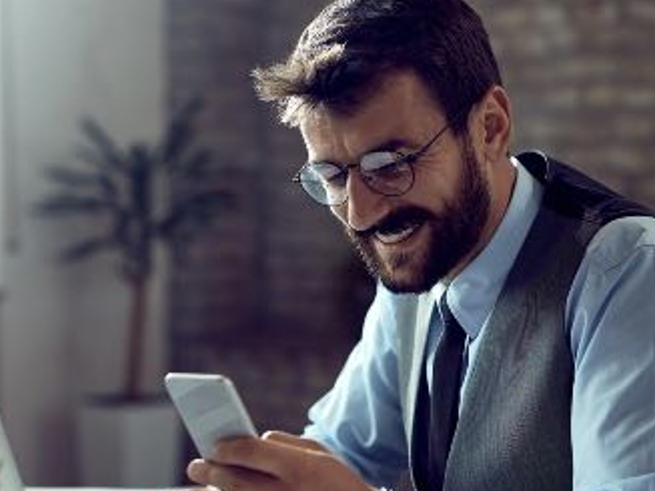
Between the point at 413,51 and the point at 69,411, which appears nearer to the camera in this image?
the point at 413,51

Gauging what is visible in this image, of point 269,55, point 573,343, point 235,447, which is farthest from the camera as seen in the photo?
point 269,55

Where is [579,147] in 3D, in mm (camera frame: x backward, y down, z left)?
(-5200, -335, -862)

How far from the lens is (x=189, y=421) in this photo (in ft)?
3.98

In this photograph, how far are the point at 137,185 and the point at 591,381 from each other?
12.2 ft

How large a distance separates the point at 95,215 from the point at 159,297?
0.45 meters

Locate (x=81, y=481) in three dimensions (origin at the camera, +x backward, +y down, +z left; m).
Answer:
(-5.04, 0.80, 0.83)

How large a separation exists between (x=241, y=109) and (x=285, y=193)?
1.22 feet

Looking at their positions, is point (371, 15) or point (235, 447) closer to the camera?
point (235, 447)

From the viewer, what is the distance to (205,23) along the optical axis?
5.66 m

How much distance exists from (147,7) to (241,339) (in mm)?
1268

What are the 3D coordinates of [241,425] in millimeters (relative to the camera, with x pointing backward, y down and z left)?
(-1207, 145, 69)

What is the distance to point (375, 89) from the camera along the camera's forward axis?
1.62 m

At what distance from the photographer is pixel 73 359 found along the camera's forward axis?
205 inches

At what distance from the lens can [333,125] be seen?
1.63m

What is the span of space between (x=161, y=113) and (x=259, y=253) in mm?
795

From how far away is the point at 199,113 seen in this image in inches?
224

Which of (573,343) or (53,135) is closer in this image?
(573,343)

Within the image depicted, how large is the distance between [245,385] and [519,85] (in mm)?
1431

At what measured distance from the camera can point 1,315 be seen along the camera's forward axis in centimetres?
496

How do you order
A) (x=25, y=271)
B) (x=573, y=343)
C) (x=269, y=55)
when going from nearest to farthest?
(x=573, y=343)
(x=25, y=271)
(x=269, y=55)

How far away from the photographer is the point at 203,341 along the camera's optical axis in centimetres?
556

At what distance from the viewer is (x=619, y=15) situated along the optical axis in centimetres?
509
